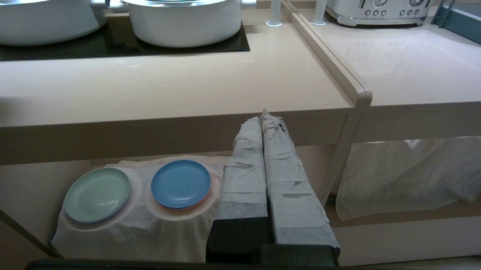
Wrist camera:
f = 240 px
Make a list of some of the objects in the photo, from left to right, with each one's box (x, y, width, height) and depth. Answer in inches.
black induction cooktop: [0, 17, 250, 44]; 27.4 in
silver cooking pot: [0, 0, 256, 47]; 22.7 in
white cloth: [52, 156, 177, 106]; 28.2 in
green plate: [64, 168, 67, 55]; 30.5 in
blue plate: [151, 160, 60, 49]; 31.6 in
white cloth: [336, 137, 145, 83]; 30.2 in
blue-gray dish rack: [431, 0, 50, 44]; 27.2 in

